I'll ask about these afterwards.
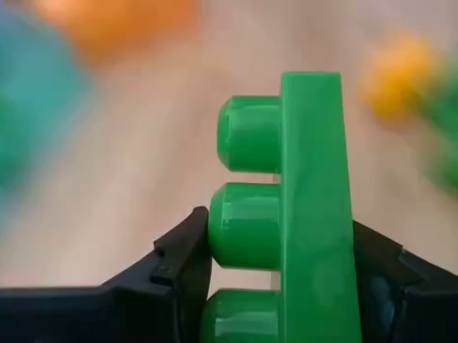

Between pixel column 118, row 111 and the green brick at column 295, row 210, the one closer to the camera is the green brick at column 295, row 210.
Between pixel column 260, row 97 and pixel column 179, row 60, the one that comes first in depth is pixel column 260, row 97.
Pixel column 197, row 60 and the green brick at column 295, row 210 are 11 in apart.
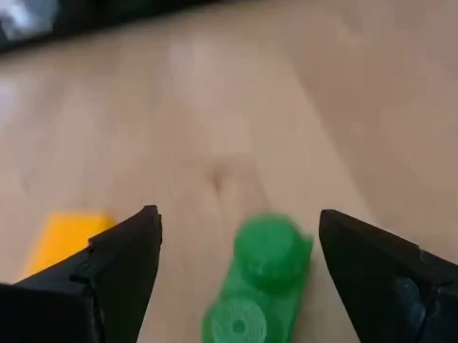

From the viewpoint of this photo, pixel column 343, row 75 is 9 in away.
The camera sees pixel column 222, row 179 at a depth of 7 in.
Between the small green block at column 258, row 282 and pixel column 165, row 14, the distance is 12 in.
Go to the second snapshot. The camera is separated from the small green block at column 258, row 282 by 4 in.
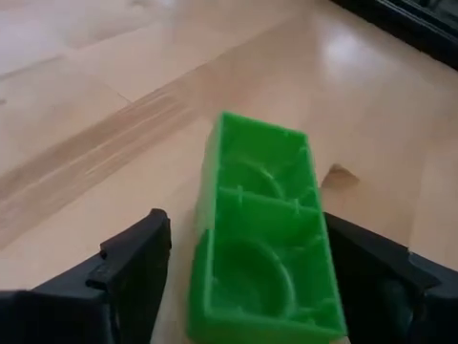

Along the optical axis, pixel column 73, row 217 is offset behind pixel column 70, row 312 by 2 in.
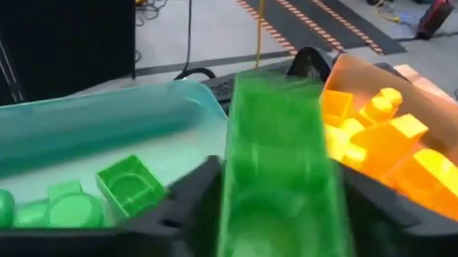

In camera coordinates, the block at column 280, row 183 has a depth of 3 in.
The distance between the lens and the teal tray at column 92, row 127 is 9 in.
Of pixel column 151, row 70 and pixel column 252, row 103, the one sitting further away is pixel column 151, row 70.
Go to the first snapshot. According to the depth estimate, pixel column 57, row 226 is 10 in from the camera.
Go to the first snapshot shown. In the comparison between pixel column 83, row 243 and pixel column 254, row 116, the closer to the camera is pixel column 254, row 116.
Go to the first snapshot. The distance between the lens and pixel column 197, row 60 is 13 in.
